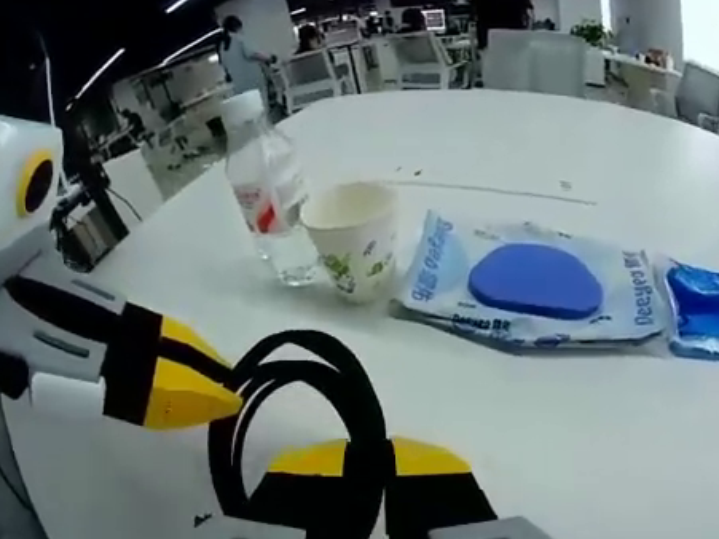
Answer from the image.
Can you tell whether the paper cup is broader than 2.5 cm? Write 1 for yes and 0 for no. Answer: 1
Give the true size of the paper cup along its longest axis. Answer: 9.3 cm.
